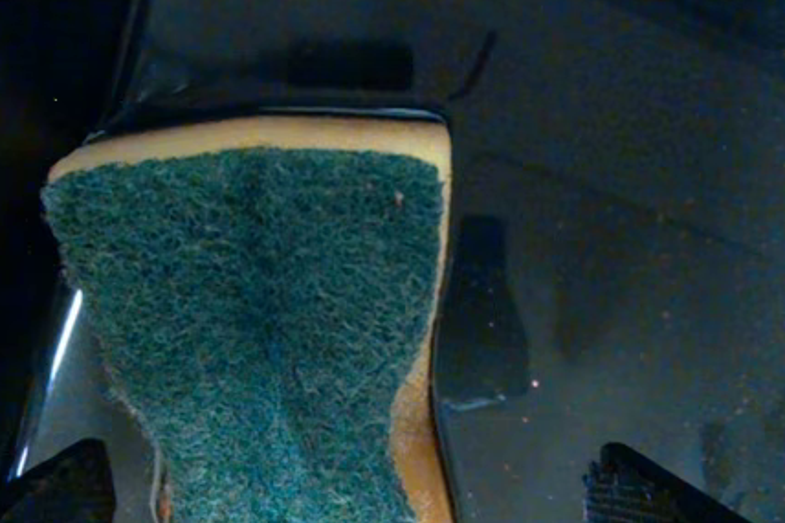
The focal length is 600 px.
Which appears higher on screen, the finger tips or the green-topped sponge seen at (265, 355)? the green-topped sponge seen at (265, 355)
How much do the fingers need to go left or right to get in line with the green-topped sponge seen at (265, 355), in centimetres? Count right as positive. -1
